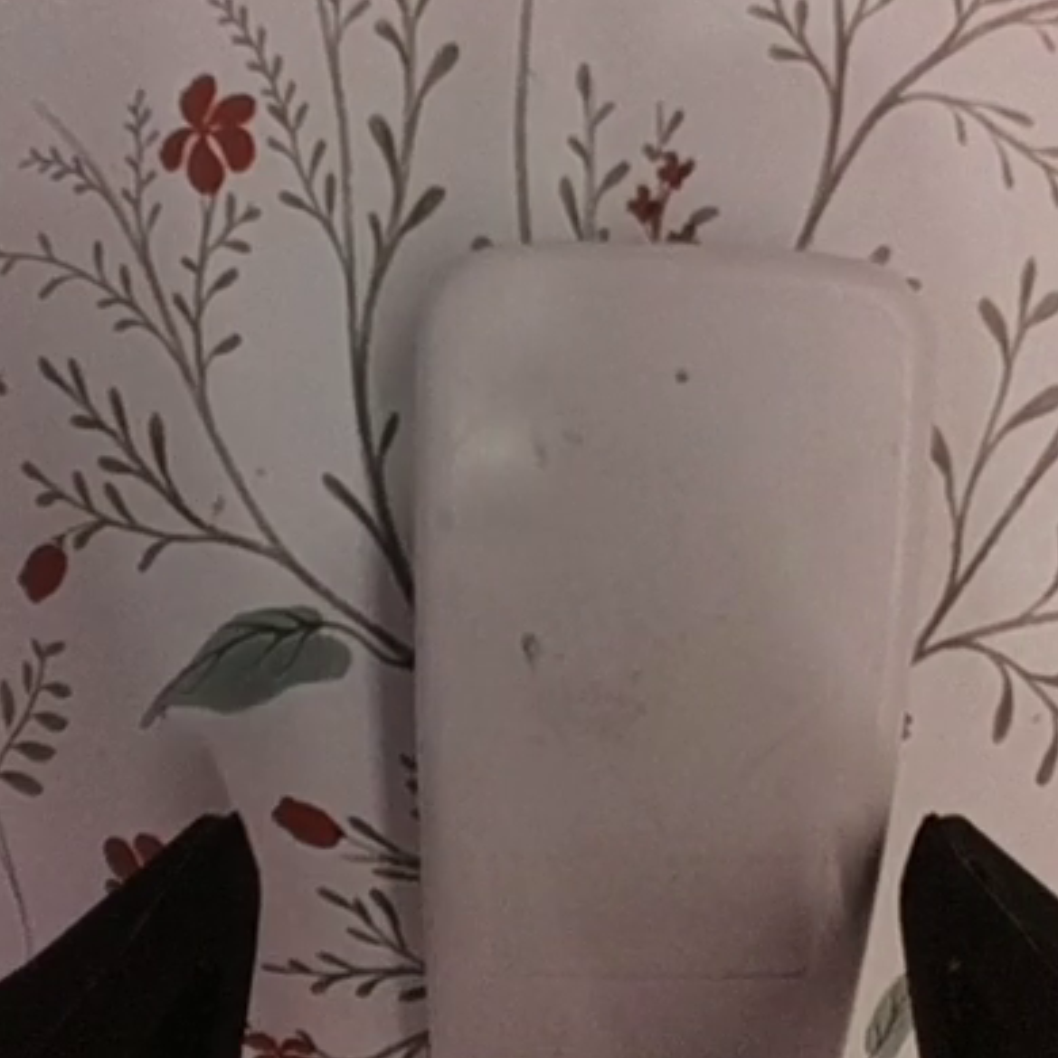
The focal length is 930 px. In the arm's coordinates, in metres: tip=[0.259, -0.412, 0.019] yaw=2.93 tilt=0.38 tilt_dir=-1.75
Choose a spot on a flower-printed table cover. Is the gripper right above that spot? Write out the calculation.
Flower-printed table cover: at (131, 74)
Going straight down, the gripper lands at: (580, 879)
Offset right in the image ≈ -0.059 m
Offset up in the image ≈ 0.094 m
Image right, in the arm's axes = (cos(yaw), sin(yaw)) = (cos(2.93), sin(2.93)) = (-0.978, 0.210)
Image up, in the arm's axes = (-sin(yaw), cos(yaw)) = (-0.210, -0.978)
Move = offset right × image right + offset up × image up = -0.059 × (-0.978, 0.210) + 0.094 × (-0.210, -0.978) = (0.038, -0.104) m
Goal = tip + move = (0.259, -0.412) + (0.038, -0.104) = (0.297, -0.516) m
Length of the move = √(0.038² + (-0.104)²) = 0.111 m
Lined up (within 0.02 m)? 0.111 ≥ 0.02, so no
